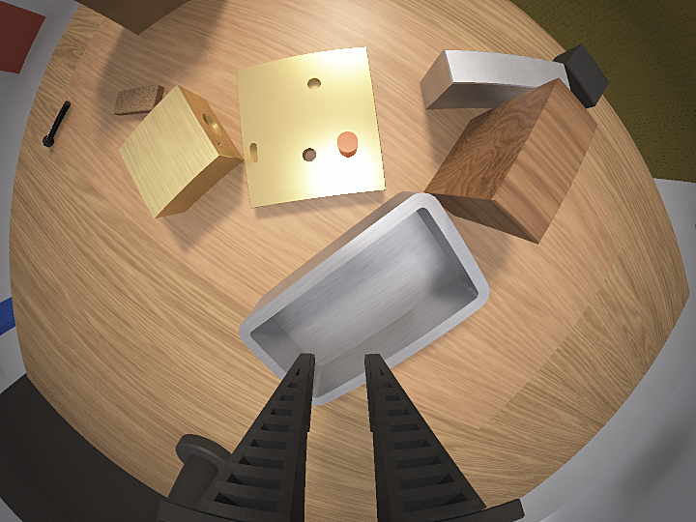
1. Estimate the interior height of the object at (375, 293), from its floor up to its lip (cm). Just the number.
4
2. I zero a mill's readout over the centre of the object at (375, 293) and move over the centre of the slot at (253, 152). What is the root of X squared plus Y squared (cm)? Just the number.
13
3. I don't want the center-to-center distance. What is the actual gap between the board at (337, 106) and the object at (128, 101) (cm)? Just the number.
8
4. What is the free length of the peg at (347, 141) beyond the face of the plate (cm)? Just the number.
3
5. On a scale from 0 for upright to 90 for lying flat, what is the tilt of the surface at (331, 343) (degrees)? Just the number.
90
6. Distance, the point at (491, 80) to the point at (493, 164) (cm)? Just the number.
6
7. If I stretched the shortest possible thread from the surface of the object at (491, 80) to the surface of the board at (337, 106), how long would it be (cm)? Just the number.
4
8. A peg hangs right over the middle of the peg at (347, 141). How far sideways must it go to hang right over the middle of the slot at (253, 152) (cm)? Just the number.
7
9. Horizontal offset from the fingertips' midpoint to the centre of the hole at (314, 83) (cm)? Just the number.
14
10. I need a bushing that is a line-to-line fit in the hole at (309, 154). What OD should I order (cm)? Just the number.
1
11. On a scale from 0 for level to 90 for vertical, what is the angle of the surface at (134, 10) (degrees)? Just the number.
90
